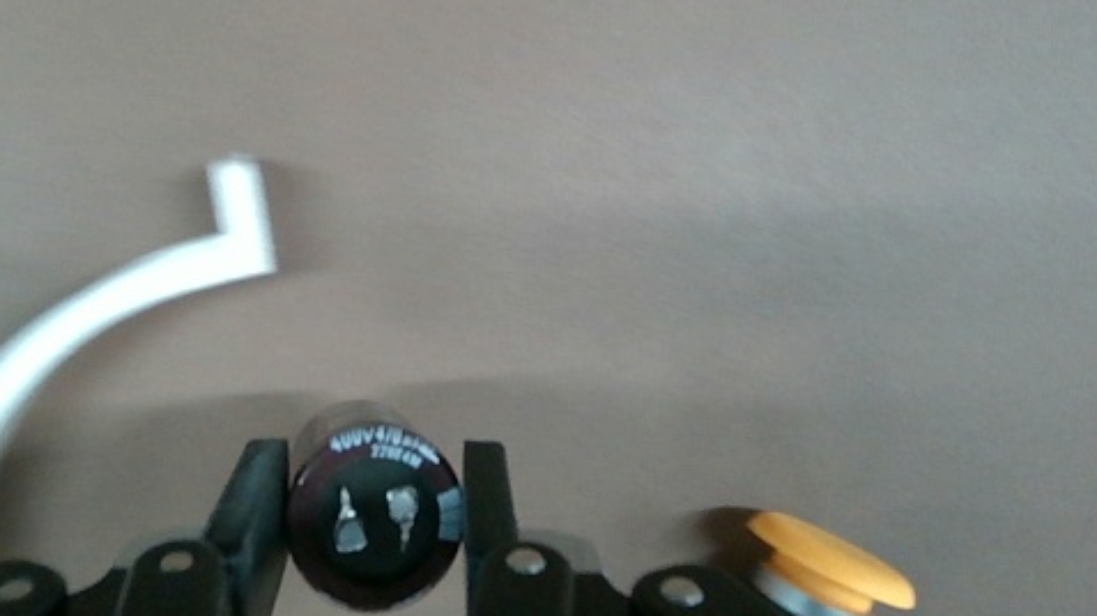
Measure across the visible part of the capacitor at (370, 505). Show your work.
Real span ≈ 2.7 cm
Endpoints: (288, 505), (463, 505)
Span in the image = 463 − 288 = 175 px
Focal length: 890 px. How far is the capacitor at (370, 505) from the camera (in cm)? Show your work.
Distance = focal length × real span / span in the image = 890 × 2.7 / 175 = 13.7 cm
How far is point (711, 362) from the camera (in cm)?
23.5
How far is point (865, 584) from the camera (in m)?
0.20
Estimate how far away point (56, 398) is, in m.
0.21
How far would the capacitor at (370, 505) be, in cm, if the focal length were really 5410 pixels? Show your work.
Distance = focal length × real span / span in the image = 5410 × 2.7 / 175 = 83.5 cm
